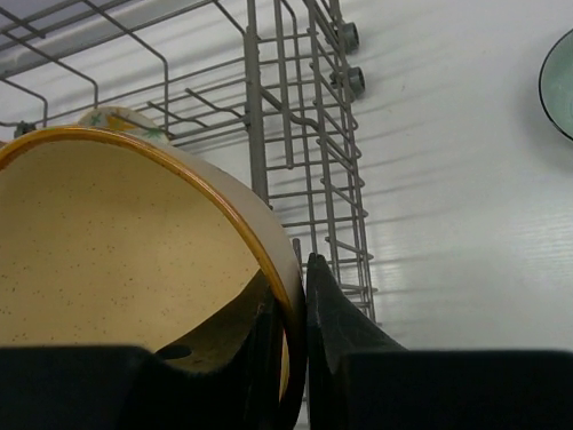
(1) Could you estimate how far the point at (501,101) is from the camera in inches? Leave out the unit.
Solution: 16.1
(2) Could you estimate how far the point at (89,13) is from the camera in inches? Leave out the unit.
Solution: 17.9
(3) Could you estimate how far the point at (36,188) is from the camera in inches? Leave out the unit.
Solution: 5.6
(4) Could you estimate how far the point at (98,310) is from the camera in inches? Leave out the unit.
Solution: 6.6
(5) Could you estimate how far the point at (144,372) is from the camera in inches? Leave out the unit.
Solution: 1.3
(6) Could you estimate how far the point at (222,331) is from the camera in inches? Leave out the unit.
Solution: 3.4
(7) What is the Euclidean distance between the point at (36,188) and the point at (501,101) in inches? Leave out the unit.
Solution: 15.6
